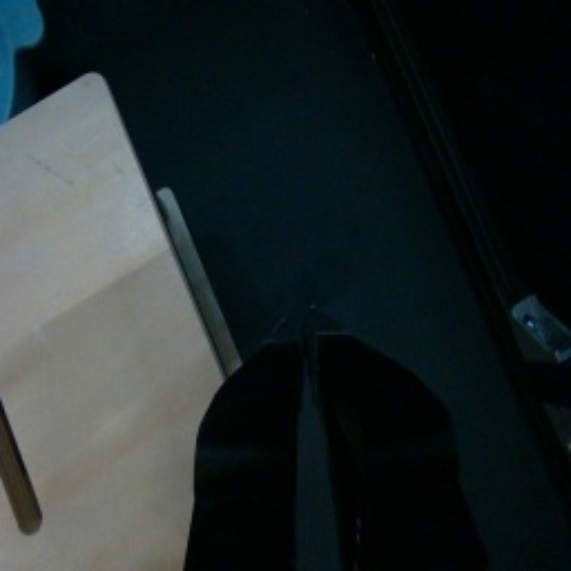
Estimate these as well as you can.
Question: Seen from the camera, which is farther off, the spot at (x=114, y=311) or the spot at (x=478, y=199)?
Answer: The spot at (x=478, y=199)

Question: Report the depth value at the spot at (x=531, y=337). Measure in inches.
Answer: 10.3 inches

Question: how far between the spot at (x=25, y=449) and the spot at (x=259, y=460)
Measure in inches.
Answer: 4.2 inches

